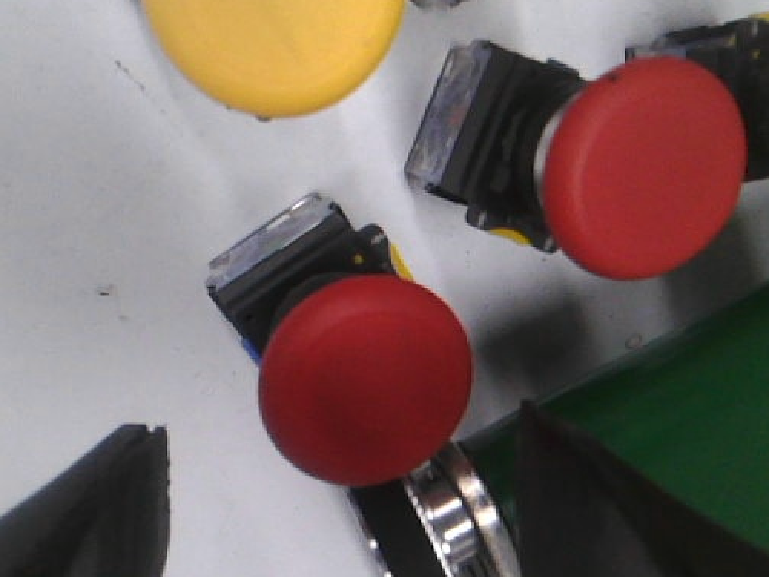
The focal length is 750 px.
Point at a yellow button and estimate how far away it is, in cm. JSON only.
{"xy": [278, 40], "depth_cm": 10.7}
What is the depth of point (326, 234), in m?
0.17
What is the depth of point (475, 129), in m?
0.17
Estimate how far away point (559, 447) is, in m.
0.11
